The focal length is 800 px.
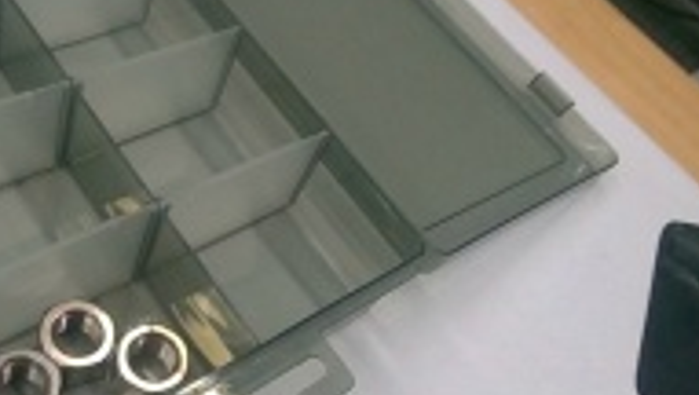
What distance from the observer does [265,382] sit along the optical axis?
0.656 ft

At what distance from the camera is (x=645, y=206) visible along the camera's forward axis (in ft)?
1.16

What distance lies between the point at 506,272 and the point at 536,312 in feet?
0.06

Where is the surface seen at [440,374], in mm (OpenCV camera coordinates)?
(29, 59, 268)

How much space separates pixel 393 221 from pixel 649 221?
0.15m

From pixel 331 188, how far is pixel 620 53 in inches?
8.50

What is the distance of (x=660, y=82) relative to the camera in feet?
1.41

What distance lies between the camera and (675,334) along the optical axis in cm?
9.1

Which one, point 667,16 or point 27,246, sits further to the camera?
point 667,16

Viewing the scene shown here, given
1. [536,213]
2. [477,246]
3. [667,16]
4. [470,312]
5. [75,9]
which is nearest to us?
[75,9]

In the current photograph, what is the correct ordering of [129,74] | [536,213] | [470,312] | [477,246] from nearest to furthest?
[129,74] → [470,312] → [477,246] → [536,213]

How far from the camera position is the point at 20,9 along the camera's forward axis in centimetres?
23.0

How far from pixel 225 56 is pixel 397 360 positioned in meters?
0.12

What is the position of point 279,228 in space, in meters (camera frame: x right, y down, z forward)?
(-0.025, 0.011, 0.274)

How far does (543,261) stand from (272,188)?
118 mm

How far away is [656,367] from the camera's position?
94mm

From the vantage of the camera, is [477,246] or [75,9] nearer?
[75,9]

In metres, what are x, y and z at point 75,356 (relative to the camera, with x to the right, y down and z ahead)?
(-0.078, 0.045, 0.217)

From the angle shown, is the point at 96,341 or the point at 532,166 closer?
the point at 96,341

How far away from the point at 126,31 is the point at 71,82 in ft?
0.24

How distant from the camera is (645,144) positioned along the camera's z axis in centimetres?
37.6

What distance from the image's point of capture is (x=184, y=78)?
0.26 metres

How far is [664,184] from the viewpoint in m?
0.37
